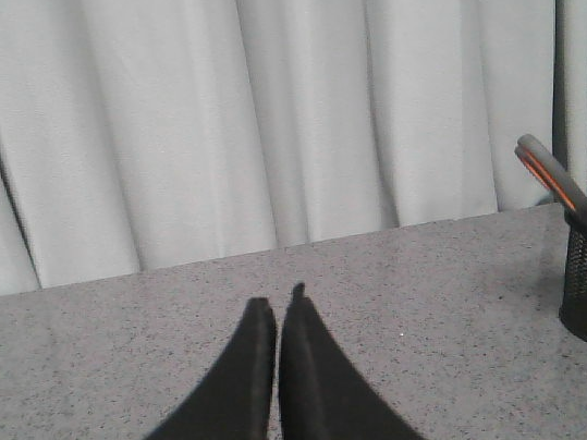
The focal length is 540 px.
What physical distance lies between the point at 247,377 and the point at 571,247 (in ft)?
1.414

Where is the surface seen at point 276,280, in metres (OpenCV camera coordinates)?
(-0.018, 0.063, 0.567)

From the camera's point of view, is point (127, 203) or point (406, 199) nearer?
point (127, 203)

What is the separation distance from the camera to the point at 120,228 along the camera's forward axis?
59.3 centimetres

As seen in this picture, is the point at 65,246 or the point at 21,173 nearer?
the point at 21,173

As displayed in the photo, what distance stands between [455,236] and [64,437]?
445 millimetres

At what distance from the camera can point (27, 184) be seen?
542 mm

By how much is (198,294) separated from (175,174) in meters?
0.142

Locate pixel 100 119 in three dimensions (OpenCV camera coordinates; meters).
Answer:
(-0.202, -0.106, 0.554)

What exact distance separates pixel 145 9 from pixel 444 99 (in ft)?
1.114

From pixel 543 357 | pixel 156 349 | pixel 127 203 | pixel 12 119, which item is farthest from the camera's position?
pixel 127 203

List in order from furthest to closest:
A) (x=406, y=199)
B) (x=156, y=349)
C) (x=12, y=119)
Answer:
(x=406, y=199) > (x=12, y=119) > (x=156, y=349)

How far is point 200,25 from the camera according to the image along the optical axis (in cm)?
50.4

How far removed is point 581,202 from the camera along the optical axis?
1.354 feet

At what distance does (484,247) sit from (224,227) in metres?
0.288

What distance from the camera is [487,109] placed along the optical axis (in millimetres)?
660

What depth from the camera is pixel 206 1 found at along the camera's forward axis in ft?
1.629

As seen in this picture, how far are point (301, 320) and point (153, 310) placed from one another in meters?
0.459

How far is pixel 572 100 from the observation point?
0.671 meters

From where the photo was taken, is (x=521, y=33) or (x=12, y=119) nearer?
(x=12, y=119)

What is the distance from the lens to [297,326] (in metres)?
0.098

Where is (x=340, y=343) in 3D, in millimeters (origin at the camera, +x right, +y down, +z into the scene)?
(40, 104, 466)

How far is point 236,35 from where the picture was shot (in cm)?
53.0
